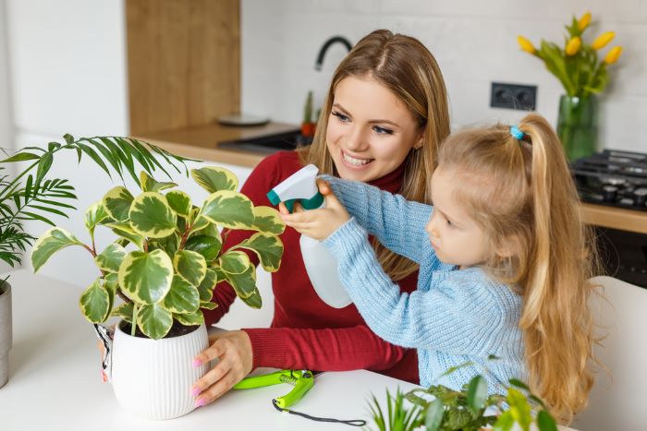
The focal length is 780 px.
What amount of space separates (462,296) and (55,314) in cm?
71

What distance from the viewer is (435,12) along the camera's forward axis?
260 centimetres

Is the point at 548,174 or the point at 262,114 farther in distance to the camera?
the point at 262,114

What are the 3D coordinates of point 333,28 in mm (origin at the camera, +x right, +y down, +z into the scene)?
(35, -677, 2828)

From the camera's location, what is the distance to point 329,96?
151 cm

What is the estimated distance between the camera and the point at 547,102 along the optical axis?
2461 mm

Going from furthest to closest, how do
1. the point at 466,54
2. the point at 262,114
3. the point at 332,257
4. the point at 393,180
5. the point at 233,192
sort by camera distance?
the point at 262,114 → the point at 466,54 → the point at 393,180 → the point at 332,257 → the point at 233,192

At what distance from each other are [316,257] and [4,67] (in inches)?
85.0

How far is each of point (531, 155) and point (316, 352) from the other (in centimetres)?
44

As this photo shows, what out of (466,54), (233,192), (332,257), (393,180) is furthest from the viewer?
(466,54)

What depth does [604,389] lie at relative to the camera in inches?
51.8

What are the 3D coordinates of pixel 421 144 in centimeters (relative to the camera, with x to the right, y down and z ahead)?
(18, -13, 147)

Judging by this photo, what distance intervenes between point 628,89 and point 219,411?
5.74 feet

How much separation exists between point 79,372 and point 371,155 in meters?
0.63

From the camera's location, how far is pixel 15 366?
117 cm

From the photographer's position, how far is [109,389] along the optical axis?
1.12m

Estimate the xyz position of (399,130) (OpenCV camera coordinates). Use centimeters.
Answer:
(14, -15, 142)

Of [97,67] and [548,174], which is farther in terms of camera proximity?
[97,67]

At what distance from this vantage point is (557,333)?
115cm

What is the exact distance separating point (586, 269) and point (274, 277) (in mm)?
609

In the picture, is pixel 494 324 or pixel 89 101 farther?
pixel 89 101

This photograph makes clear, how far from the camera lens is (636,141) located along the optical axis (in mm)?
2350

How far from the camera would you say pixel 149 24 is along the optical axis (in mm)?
2658
